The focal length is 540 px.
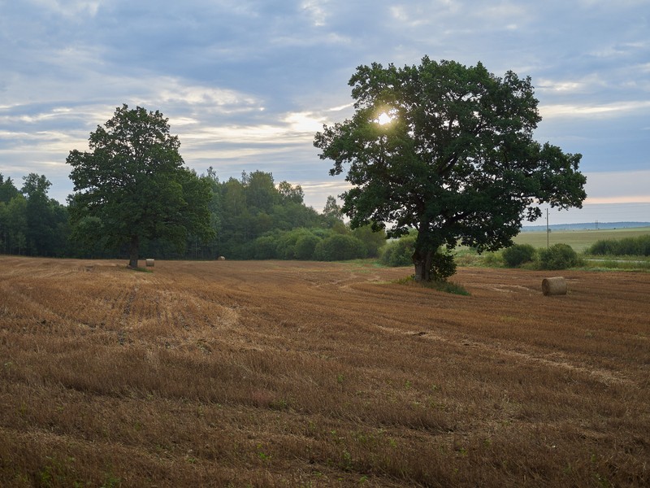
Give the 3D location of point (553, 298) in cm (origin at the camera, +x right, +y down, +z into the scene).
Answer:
(1126, 270, 2636)

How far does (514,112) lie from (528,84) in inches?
63.6

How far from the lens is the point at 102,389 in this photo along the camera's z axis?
8.03 meters

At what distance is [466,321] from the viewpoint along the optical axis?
16.4 meters

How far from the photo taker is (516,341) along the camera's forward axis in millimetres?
13062

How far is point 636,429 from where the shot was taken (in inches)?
259

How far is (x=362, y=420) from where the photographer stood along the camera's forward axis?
273 inches

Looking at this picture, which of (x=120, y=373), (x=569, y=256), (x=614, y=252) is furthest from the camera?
(x=614, y=252)

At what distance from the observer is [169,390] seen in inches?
314

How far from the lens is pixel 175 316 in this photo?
54.6ft

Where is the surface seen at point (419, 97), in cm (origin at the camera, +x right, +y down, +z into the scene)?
(520, -806, 2944)

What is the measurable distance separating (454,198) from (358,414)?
21.9m

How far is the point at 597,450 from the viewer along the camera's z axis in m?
5.91

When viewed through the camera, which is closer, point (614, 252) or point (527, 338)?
point (527, 338)

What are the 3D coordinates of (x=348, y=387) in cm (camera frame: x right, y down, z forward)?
(36, 221, 824)

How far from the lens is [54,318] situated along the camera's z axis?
1478 centimetres

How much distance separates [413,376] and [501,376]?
1539 millimetres

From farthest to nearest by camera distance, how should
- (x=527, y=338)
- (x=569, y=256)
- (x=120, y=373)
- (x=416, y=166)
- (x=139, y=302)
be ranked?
(x=569, y=256), (x=416, y=166), (x=139, y=302), (x=527, y=338), (x=120, y=373)

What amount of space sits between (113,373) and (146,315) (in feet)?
26.9

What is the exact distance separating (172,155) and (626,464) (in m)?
50.0

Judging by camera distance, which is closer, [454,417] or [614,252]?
[454,417]

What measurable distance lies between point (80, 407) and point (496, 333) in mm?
10346

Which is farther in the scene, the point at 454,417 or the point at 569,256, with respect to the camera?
the point at 569,256
